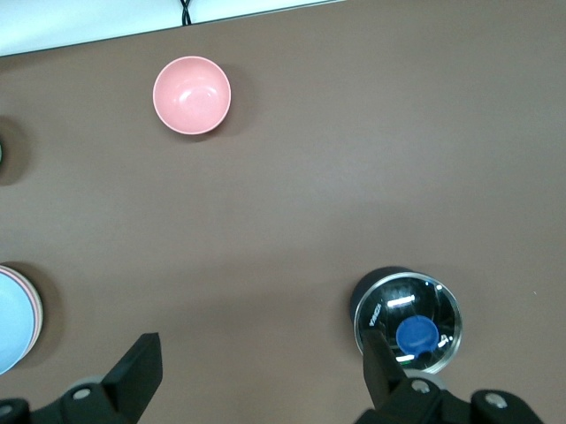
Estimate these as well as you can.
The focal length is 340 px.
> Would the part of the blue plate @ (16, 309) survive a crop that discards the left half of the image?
No.
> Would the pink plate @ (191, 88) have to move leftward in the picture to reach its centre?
No.
